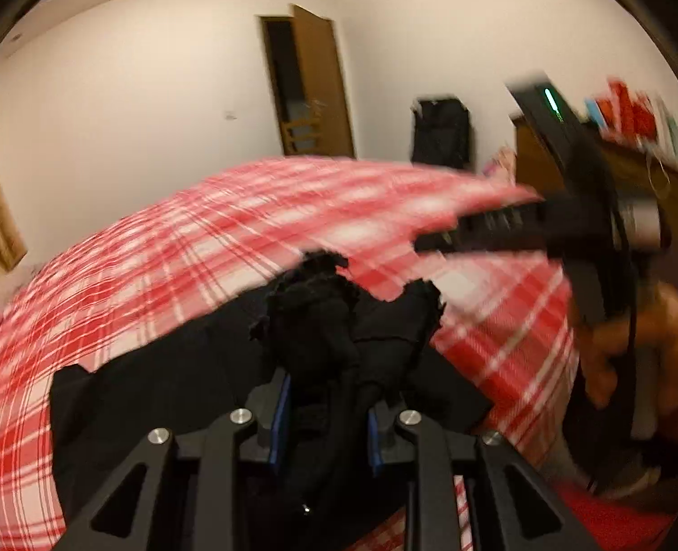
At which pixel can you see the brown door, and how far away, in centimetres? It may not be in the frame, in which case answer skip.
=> (317, 81), 216 cm
